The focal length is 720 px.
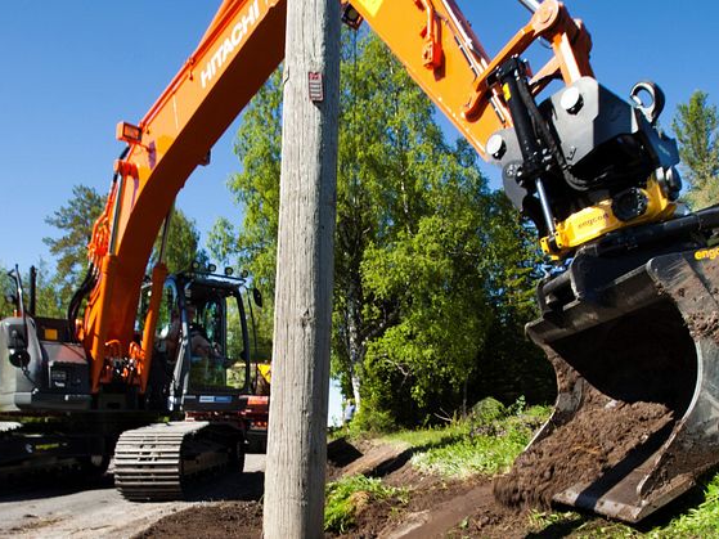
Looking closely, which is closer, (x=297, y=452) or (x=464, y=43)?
(x=297, y=452)

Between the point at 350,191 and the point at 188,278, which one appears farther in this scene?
the point at 350,191

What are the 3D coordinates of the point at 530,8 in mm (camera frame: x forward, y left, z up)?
(4818, -1144, 1747)

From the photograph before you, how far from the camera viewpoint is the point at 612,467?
13.1ft

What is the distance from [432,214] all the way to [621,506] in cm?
1513

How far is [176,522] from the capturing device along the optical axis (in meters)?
5.95

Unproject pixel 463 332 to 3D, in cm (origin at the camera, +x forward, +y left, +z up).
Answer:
(1698, -246, -149)

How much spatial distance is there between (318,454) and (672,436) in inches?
65.4

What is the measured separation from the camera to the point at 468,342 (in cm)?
1701

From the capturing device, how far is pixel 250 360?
1030 cm

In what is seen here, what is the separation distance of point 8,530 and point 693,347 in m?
5.88

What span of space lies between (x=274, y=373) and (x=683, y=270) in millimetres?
2058

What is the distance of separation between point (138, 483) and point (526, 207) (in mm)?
5321

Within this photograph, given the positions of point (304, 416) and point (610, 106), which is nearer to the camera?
point (304, 416)

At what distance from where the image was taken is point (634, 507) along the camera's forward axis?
3.30m

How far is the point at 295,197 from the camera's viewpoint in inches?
126

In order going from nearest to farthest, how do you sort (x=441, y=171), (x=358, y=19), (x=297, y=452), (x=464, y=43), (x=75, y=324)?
(x=297, y=452), (x=464, y=43), (x=358, y=19), (x=75, y=324), (x=441, y=171)

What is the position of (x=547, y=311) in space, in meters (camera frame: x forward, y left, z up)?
(4.22, -1.10, -0.25)

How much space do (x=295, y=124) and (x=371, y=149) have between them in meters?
15.3

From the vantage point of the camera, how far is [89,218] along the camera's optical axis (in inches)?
1448

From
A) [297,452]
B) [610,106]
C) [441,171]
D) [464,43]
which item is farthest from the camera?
[441,171]

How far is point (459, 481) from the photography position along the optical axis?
556 cm

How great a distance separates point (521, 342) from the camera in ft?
76.8
